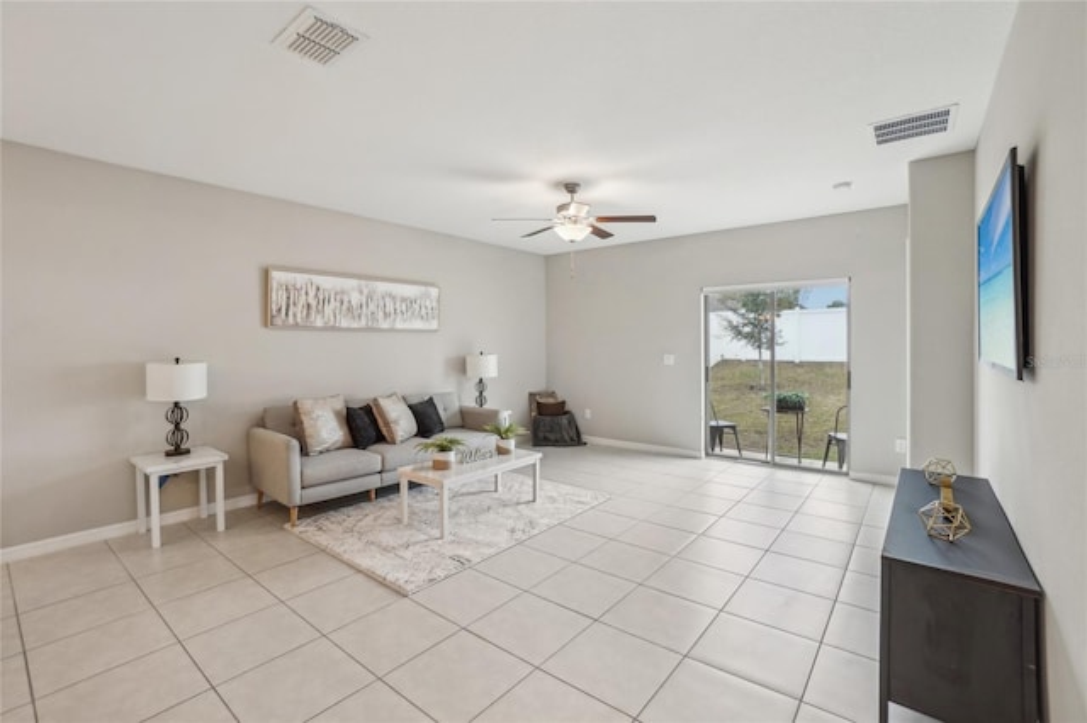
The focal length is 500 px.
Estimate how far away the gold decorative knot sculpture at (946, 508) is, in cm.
209.0
